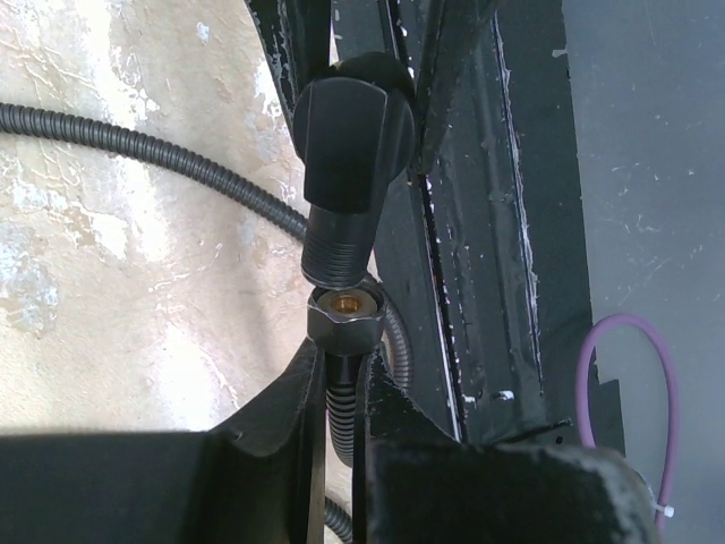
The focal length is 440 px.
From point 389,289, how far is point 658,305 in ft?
0.70

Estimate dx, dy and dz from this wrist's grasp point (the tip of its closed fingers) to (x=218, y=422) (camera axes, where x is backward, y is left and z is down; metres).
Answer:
(0.069, 0.019, 0.002)

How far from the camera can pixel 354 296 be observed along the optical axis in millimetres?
132

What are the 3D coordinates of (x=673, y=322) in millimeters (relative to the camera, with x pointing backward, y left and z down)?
(-337, -234, 36)

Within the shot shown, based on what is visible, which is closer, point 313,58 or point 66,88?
point 313,58

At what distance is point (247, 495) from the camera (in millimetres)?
60

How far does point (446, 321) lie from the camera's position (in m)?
0.29

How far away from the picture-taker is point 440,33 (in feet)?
0.26

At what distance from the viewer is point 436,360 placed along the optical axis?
0.29m

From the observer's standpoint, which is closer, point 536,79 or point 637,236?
point 536,79

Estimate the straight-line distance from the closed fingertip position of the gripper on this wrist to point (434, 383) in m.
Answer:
0.16

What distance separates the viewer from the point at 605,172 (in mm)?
304

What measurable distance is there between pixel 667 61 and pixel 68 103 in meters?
0.38

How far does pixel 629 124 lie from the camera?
305 millimetres

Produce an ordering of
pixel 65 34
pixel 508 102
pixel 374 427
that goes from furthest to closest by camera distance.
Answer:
pixel 508 102 → pixel 65 34 → pixel 374 427

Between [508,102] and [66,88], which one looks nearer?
[66,88]

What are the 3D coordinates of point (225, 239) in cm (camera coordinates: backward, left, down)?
(-24.7, 8.1, -2.0)

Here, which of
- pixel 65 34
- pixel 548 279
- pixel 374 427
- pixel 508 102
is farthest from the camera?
pixel 548 279

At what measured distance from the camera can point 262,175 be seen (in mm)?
249

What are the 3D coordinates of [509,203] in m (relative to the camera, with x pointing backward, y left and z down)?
(-0.288, -0.091, -0.047)

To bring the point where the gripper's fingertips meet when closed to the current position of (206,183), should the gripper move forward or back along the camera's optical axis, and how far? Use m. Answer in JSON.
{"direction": "forward", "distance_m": 0.090}

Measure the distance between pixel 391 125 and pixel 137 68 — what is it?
0.21 meters

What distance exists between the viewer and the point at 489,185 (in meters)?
0.28

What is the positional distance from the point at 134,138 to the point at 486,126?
203 mm

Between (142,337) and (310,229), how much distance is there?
18.4cm

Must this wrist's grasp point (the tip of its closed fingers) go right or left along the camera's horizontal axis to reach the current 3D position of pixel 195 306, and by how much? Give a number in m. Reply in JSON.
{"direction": "left", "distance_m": 0.089}

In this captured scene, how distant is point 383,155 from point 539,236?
0.24 metres
